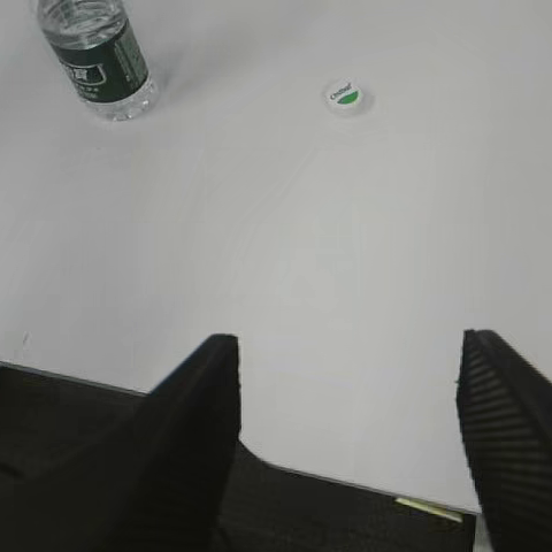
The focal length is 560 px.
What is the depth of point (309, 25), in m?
0.50
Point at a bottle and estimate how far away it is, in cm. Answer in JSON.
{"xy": [98, 52], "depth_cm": 40.0}
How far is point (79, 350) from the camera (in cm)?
36.2
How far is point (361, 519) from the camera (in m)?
0.84
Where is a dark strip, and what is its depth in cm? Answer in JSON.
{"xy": [330, 506], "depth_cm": 84.3}
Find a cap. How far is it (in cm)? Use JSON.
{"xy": [346, 97], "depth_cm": 45.5}
